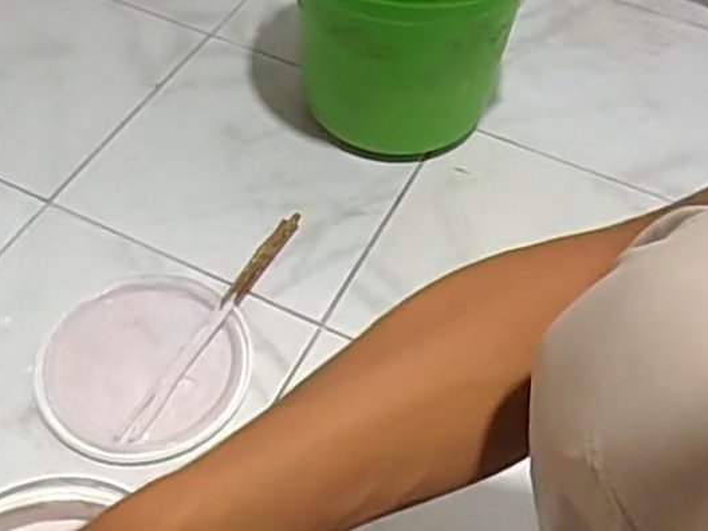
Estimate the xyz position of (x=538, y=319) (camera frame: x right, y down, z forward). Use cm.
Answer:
(6.9, 2.1, 31.7)

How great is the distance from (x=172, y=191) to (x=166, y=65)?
7.56 inches

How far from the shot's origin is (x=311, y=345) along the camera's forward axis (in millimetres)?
723

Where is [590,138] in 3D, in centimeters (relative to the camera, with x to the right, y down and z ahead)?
(25.7, -13.8, 91.4)

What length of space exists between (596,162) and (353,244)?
0.29m

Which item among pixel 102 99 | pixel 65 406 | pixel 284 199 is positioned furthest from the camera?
pixel 102 99

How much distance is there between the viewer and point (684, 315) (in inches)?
8.33

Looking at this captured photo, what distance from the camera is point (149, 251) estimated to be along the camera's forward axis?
78.2 cm

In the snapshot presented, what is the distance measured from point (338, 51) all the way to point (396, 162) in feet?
0.47

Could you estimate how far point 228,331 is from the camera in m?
0.72

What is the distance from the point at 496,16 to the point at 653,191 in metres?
0.28

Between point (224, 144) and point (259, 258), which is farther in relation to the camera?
point (224, 144)

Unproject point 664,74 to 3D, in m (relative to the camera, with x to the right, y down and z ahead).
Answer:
(0.364, -0.224, 0.990)

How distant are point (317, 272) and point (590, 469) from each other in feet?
1.83

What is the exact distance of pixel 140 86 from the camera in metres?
0.93

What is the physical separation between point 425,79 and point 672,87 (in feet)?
1.19

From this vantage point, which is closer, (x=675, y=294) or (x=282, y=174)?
(x=675, y=294)

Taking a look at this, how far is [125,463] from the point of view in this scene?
0.64 metres

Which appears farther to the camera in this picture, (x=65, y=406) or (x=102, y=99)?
(x=102, y=99)

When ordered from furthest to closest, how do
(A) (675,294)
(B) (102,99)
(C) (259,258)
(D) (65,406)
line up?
1. (B) (102,99)
2. (C) (259,258)
3. (D) (65,406)
4. (A) (675,294)

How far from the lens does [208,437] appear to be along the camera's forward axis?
659 millimetres

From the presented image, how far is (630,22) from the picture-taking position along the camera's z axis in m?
1.06

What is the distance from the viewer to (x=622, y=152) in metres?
0.91
